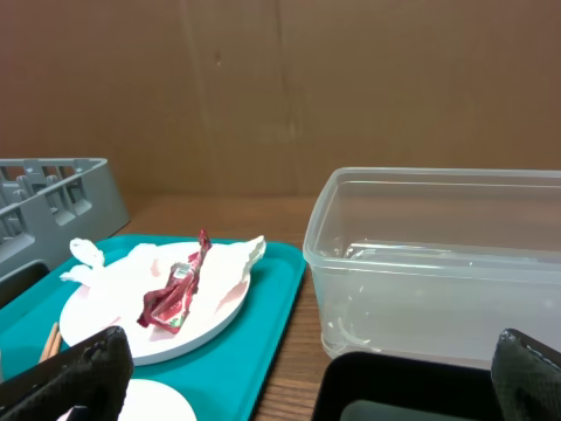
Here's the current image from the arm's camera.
From this vantage point, how far off is the surface at (18, 391)?
Answer:
6.6 cm
From this vantage point, how far off is the surface at (464, 359)?
Answer:
29.0 cm
From this vantage point, how far off is the surface at (402, 290)?
Answer:
26.6 cm
From this vantage point, how far off is the surface at (490, 254)?
Answer:
41.6 cm
